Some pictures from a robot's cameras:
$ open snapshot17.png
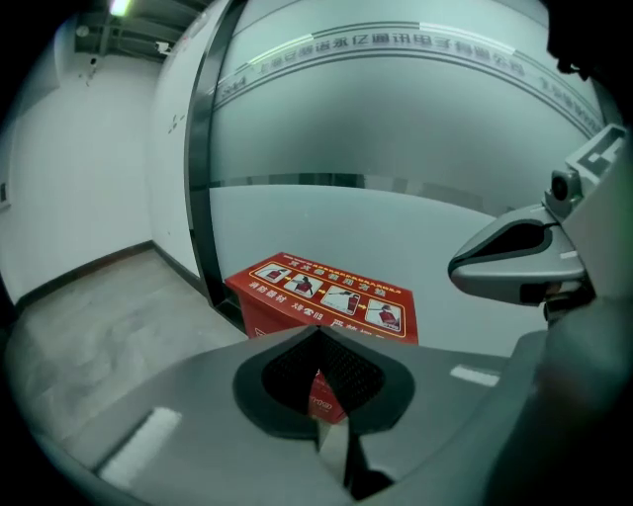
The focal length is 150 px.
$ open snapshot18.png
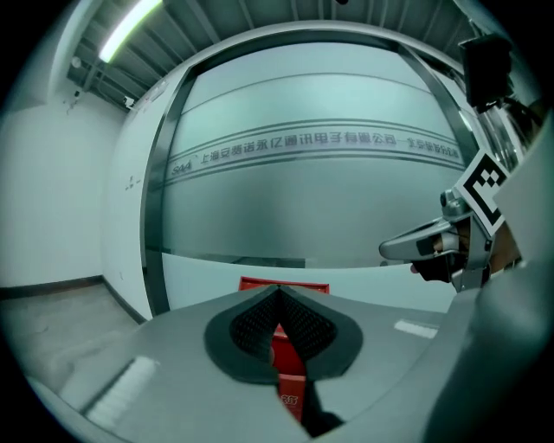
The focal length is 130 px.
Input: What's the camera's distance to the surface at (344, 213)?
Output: 483 mm.
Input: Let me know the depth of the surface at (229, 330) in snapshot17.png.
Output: 811 mm.
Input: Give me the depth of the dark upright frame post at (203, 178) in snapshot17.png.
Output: 575 mm.
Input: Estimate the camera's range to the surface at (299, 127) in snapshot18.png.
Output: 539 mm.
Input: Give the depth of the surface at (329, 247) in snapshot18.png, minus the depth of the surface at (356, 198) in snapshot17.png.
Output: 138 mm.
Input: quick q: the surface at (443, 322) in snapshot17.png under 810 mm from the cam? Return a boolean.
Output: True
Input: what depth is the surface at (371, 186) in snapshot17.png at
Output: 328 mm.
